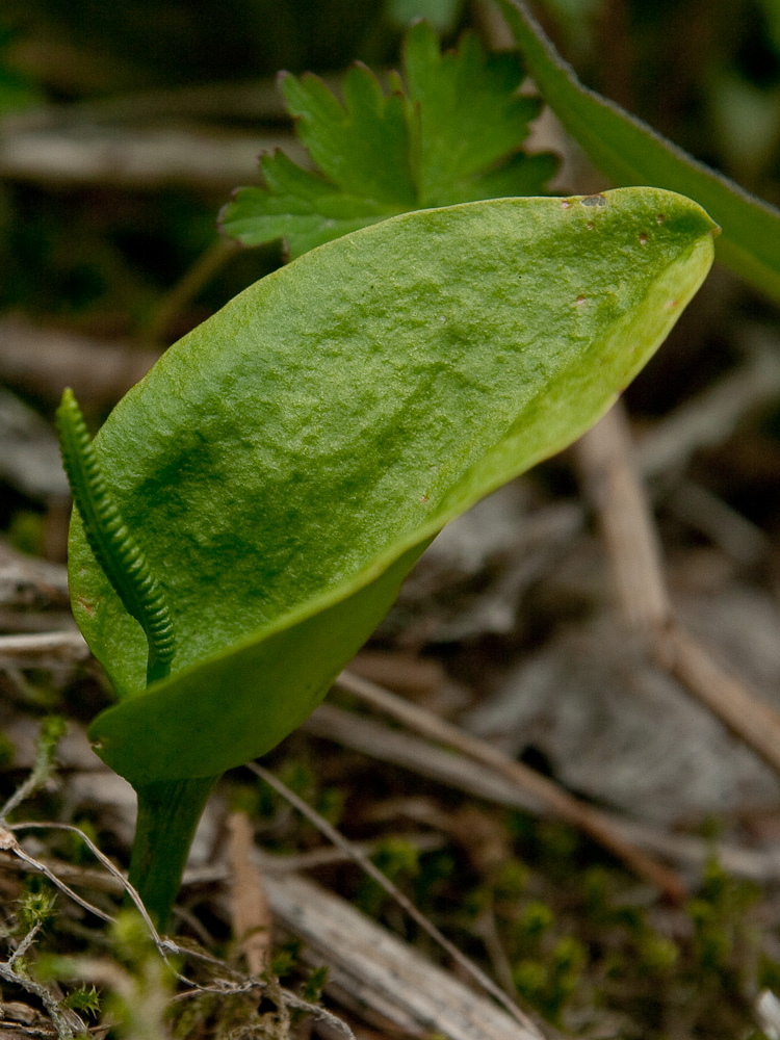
**Question:** How long is the adder's tongue fern frond at x=114, y=539 at its longest point, in inches? Roughly is fine.
**Answer:** approximately 1 in

**Question:** wondering how long the dried stick on ground at x=520, y=778 is
Give it in inches. Roughly is fine.
**Answer:** approximately 2 in

**Question:** Report the depth value at the adder's tongue fern frond at x=114, y=539. Give it in inches. Roughly is fine.
**Answer:** approximately 4 in

**Question:** How far from the adder's tongue fern frond at x=114, y=539 is the green plant stem at x=165, y=840, in inches? Roughly is fine.
**Answer:** approximately 1 in

**Question:** How far away from the viewer does the parsley-like leaf at x=395, y=147 sit, in inches? Roughly is fine.
**Answer:** approximately 6 in

